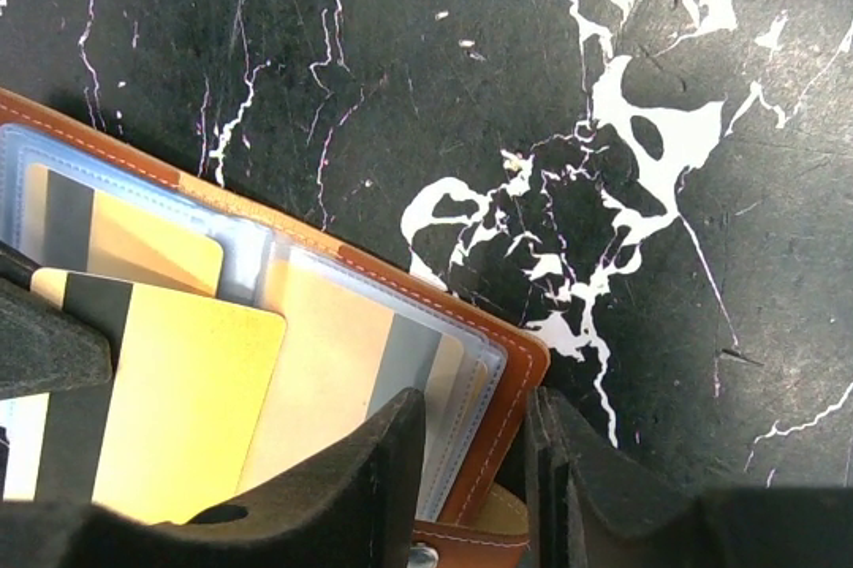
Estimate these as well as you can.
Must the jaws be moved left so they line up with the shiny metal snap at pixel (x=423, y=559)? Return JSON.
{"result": true}
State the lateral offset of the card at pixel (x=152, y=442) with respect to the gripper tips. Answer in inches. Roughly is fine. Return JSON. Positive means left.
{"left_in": 3}
